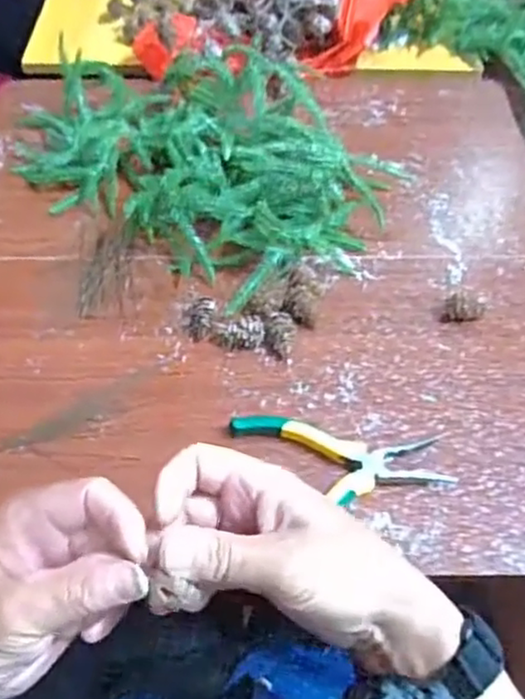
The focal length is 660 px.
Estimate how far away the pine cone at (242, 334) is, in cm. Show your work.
Edges: (214, 332), (264, 332)
Physical span ≈ 4.1 cm
Apparent span = 264 − 214 = 50 px
Distance from the camera = focal length × physical span / apparent span = 660 × 4.1 / 50 = 54.1 cm
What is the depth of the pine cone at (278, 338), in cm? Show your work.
Edges: (282, 311), (282, 359)
Physical span ≈ 3.9 cm
Apparent span = 359 − 311 = 48 px
Distance from the camera = focal length × physical span / apparent span = 660 × 3.9 / 48 = 53.6 cm
